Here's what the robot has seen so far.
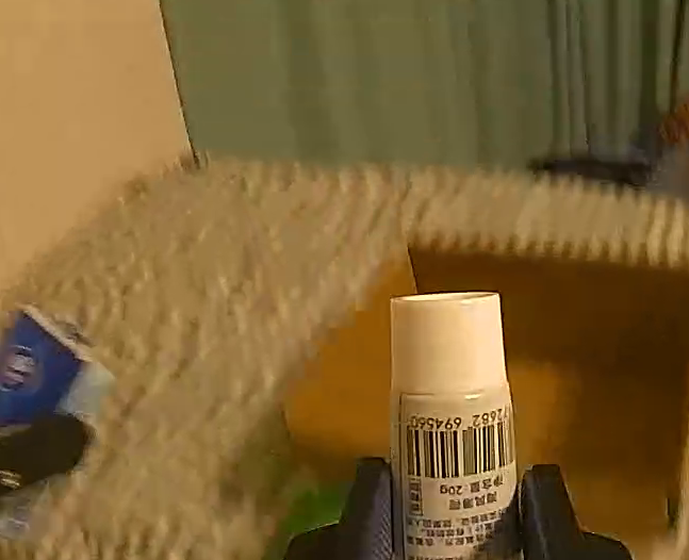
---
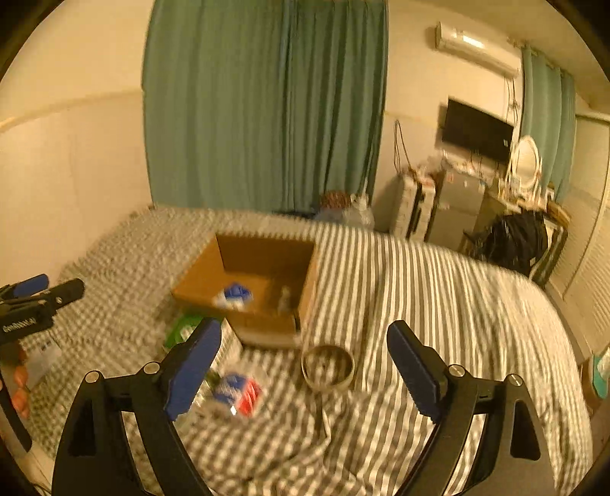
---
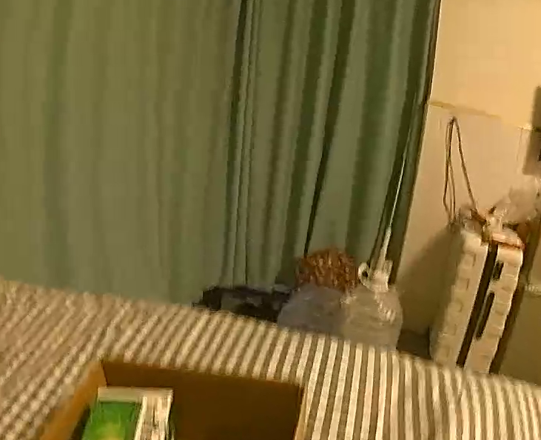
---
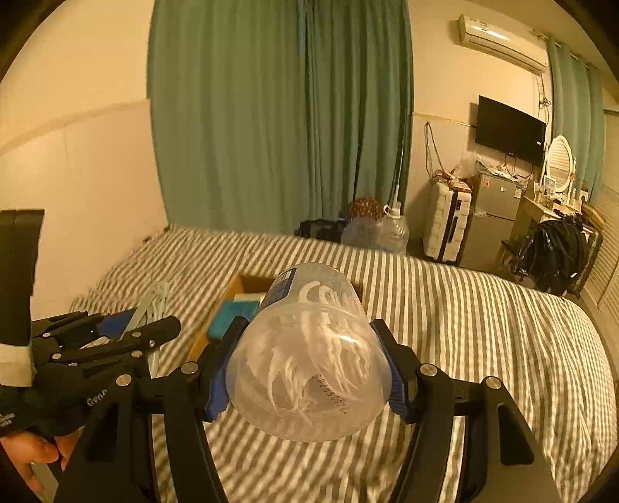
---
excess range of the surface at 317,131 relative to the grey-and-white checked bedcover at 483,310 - 60.8 inches
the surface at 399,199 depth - 79.6 inches
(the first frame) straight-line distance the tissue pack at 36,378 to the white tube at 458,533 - 6.6 inches
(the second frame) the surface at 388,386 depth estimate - 11.8 inches
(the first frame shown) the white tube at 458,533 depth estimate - 4.2 inches
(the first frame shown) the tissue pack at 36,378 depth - 8.3 inches
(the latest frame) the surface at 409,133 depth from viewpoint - 66.5 inches
